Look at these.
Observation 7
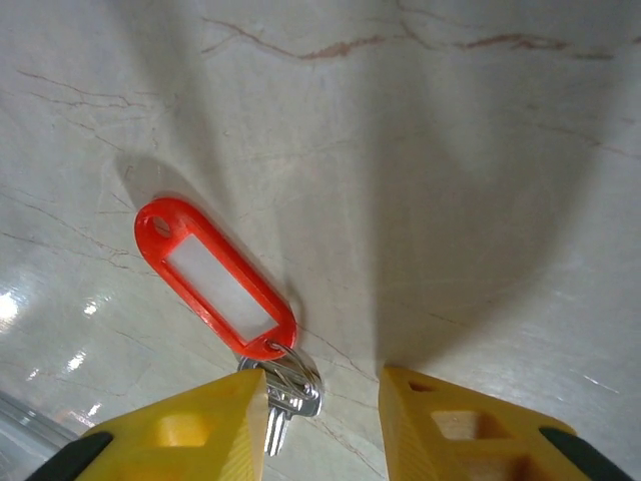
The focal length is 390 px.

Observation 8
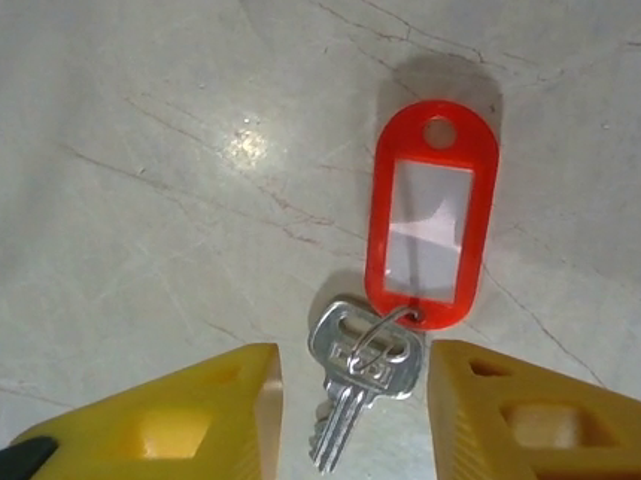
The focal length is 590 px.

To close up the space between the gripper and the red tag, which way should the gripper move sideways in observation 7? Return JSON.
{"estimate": "left"}
